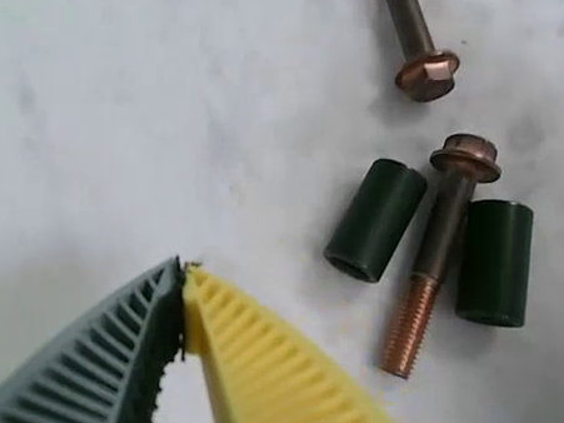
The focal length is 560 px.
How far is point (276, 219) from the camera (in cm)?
18.0
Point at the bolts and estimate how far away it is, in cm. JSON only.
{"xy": [412, 6], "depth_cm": 19.3}
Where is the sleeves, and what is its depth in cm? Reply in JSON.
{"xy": [377, 218], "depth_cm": 16.4}
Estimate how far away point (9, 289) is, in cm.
17.5
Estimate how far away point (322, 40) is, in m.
0.201
